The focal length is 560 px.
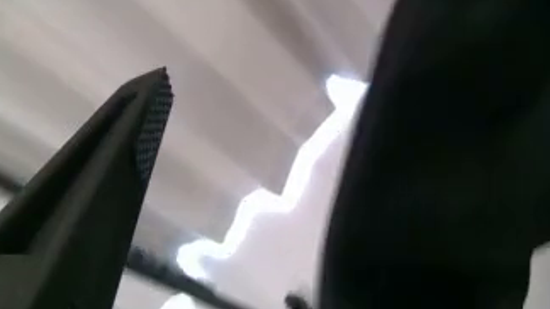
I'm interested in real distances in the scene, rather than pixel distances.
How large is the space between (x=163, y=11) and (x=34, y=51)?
24.5 cm

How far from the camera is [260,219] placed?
1.479 m

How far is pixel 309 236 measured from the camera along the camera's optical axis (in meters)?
1.384

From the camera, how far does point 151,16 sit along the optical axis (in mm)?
1097

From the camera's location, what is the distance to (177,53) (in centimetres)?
116.3

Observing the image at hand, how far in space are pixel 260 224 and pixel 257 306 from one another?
207 millimetres

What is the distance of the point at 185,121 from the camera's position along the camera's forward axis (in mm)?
1235

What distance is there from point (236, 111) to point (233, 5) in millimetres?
250

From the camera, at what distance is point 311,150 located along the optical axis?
1495 mm

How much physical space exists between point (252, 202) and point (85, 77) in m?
0.551

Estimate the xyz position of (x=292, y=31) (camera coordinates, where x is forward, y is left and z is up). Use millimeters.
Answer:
(1310, -41, 296)

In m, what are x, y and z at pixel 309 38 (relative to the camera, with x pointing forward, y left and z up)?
(1.344, -0.084, 0.287)

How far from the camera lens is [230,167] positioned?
136.8 cm

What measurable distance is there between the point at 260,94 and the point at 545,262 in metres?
0.721

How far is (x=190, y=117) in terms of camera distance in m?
1.243

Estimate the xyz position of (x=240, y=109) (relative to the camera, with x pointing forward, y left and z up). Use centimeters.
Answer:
(131.2, 8.1, 10.8)

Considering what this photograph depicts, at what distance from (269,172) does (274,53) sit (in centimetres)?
31.4

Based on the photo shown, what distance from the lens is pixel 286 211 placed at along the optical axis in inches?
57.30

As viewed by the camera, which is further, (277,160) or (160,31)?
(277,160)

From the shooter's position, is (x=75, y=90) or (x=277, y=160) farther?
(x=277, y=160)
